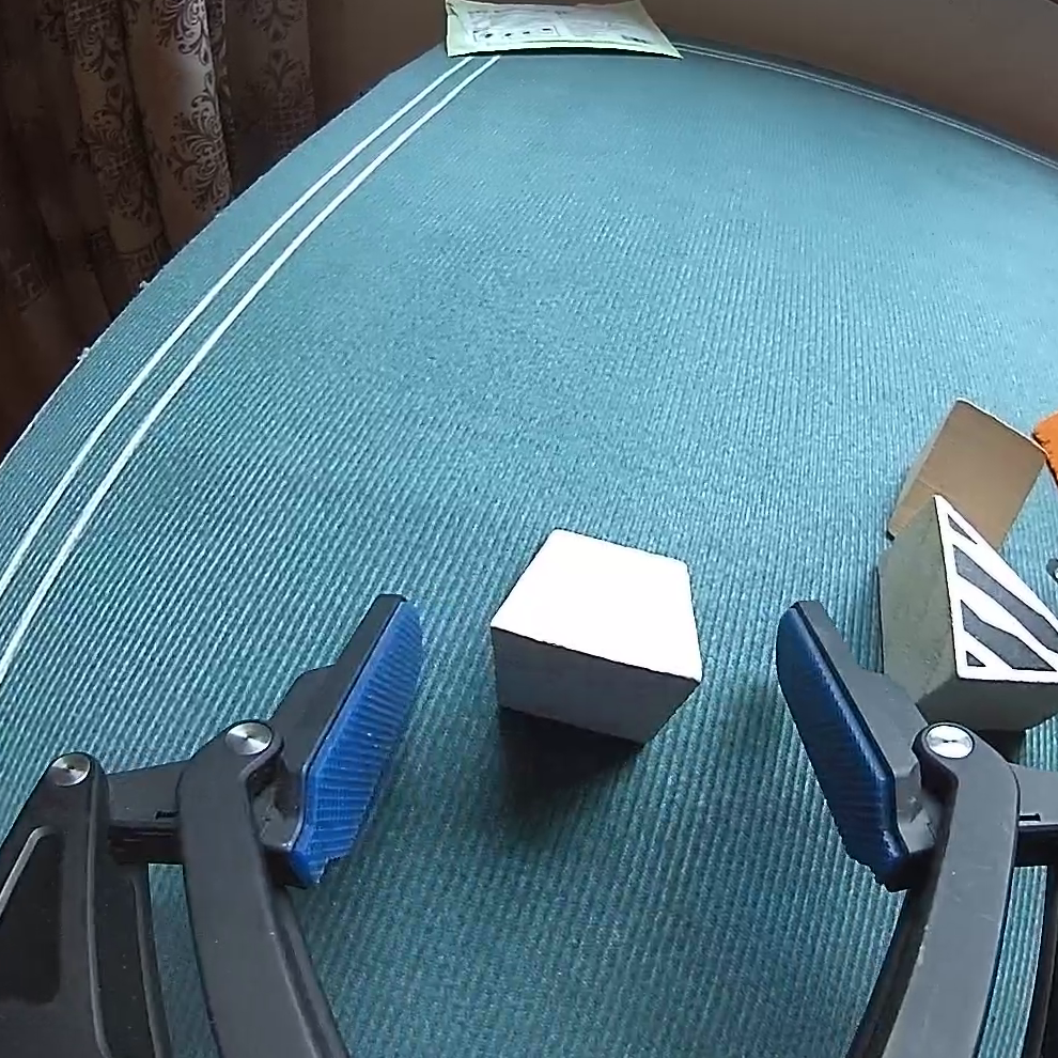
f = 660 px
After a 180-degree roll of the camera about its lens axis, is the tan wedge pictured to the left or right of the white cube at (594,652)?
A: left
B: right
A
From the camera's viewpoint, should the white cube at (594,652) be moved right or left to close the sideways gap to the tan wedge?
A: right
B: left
A
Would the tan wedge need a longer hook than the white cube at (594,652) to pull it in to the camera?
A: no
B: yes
B
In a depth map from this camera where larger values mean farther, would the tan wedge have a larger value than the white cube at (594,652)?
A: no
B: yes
B
